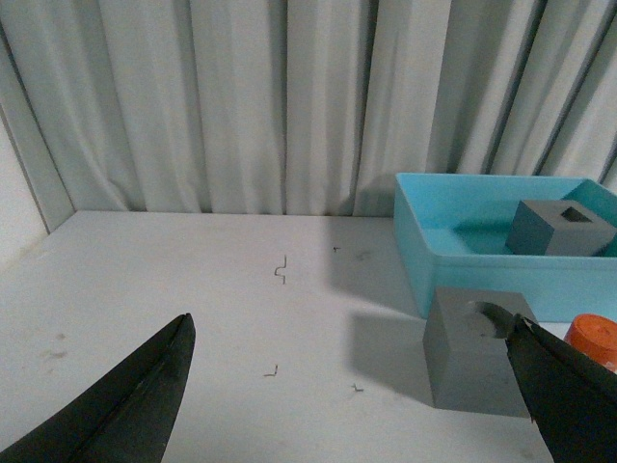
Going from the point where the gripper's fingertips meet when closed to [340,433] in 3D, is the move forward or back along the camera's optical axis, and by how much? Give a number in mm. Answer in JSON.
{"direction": "forward", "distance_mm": 246}

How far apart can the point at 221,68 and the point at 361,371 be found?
1.462ft

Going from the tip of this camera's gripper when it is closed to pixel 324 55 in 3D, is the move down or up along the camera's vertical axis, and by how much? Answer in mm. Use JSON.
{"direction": "up", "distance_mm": 277}

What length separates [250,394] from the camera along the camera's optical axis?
1.256 ft

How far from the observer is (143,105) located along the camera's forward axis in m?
0.573

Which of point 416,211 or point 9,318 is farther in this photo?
point 416,211

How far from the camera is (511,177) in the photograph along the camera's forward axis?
607 millimetres

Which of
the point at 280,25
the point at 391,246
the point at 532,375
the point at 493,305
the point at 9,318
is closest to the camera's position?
the point at 532,375

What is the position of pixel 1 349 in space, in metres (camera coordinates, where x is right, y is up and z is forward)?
(-0.345, -0.126, 0.428)

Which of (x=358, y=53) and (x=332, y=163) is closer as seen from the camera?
(x=358, y=53)

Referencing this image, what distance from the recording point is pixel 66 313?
1.572ft

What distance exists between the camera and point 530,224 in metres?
0.544

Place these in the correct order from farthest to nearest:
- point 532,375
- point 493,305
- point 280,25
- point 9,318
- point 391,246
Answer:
point 391,246
point 280,25
point 9,318
point 493,305
point 532,375

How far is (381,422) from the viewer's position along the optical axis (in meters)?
0.358

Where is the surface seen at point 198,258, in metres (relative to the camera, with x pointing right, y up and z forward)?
(-0.167, -0.031, 0.582)

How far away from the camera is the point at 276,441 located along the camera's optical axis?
1.121 ft

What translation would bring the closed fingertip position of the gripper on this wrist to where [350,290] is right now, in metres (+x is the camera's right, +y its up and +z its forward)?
(0.048, -0.051, 0.421)

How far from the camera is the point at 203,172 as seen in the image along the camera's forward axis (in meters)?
0.656

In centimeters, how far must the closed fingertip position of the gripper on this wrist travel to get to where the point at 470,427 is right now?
32.8

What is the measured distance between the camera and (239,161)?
0.629 meters

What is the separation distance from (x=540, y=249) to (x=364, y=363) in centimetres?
30.7

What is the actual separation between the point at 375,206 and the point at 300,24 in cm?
31.5

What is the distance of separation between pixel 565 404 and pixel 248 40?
1.850 feet

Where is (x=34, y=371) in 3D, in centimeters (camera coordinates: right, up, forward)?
(-28.9, -14.2, 40.2)

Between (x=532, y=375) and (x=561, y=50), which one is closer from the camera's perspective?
(x=532, y=375)

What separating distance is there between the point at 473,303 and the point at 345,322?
0.153 meters

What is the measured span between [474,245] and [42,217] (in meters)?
0.702
